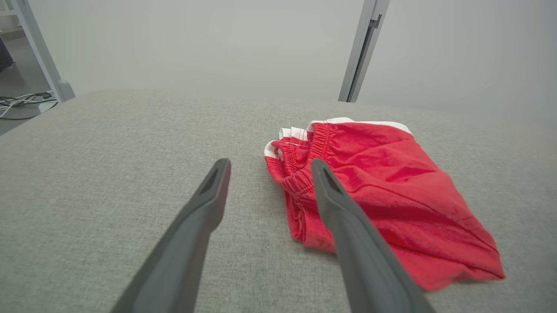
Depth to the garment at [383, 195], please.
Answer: Approx. 15.3 cm.
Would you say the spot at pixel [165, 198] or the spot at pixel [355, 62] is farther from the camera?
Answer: The spot at pixel [355, 62].
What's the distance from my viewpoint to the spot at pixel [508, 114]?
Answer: Approx. 71.2 cm.
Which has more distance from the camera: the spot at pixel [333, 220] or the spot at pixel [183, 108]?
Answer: The spot at pixel [183, 108].
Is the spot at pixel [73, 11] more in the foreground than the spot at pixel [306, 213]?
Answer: No.
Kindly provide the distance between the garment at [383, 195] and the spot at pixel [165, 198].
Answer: Approx. 18.4 cm.
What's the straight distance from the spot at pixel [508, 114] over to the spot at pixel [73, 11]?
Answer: Approx. 142.3 cm.
